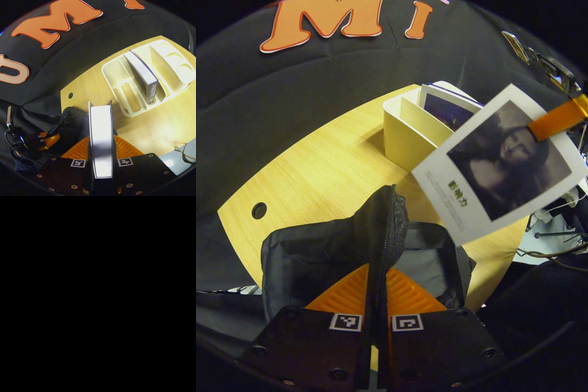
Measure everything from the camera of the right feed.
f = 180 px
Depth to the black schoolbag near (318, 250), please. Roughly is fine.
Answer: 32 centimetres
Please compare the wooden table near (318, 163) and the bookshelf near (405, 131) and say which is nearer to the camera.
Answer: The bookshelf
So how far away from us is the spot at (276, 109) in this picture? Roughly is fine.
Answer: 34 centimetres
Depth estimate for the spot at (327, 244), please. Roughly is fine.
Answer: 33 centimetres
I want to know how far the spot at (370, 264) is from the camera. Roughly is fine.
Answer: 13 centimetres
Find out if the spot at (353, 317) is farther than 9.5 centimetres from the camera
Answer: No
